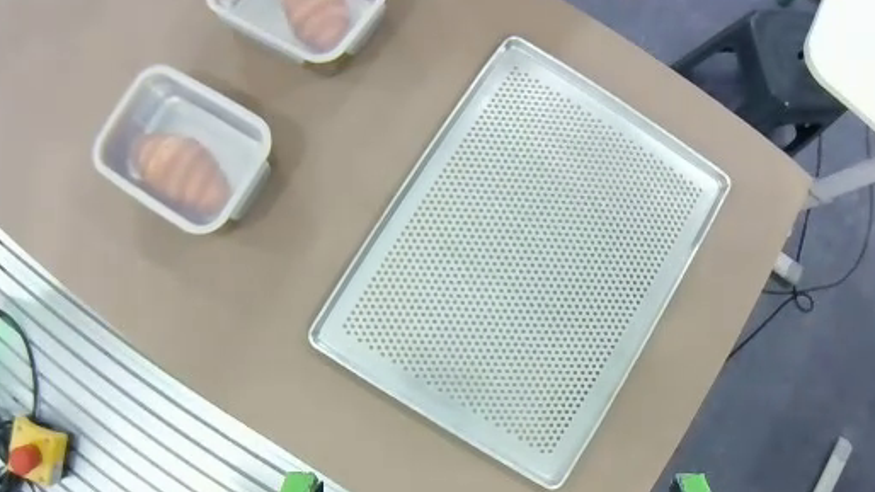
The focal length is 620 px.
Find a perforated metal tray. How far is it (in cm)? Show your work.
Pixel: (526, 254)
Edges: (429, 418), (622, 104)
Size in the image = sqrt((622 - 429)^2 + (418 - 104)^2) = 369 px
Real size: about 40.7 cm
Depth = focal length * real size / size in the image = 620 * 40.7 / 369 = 68.4 cm
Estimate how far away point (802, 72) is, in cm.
119.9
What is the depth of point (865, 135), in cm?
165.9
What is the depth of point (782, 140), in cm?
157.5
